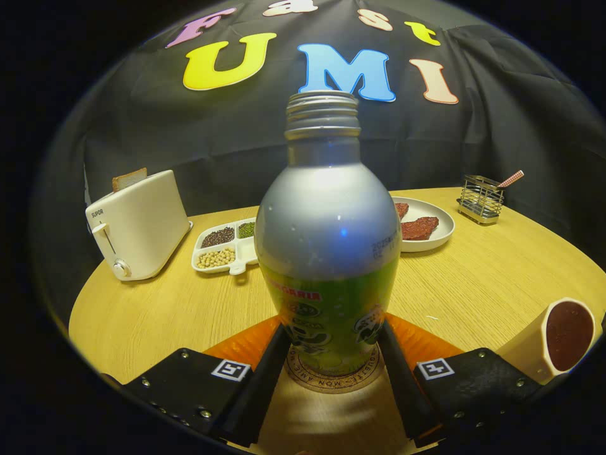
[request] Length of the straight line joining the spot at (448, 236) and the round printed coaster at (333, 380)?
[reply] I'd say 0.26 m.
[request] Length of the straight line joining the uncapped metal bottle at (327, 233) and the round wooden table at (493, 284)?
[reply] I'd say 0.25 m.
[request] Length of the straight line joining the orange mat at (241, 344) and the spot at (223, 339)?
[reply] I'd say 0.08 m.
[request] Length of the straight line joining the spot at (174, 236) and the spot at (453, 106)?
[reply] I'd say 1.00 m.
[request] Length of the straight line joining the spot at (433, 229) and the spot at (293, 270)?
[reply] I'd say 0.31 m.
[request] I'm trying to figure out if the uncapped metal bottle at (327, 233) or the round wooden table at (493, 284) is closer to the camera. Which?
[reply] The uncapped metal bottle is closer to the camera.
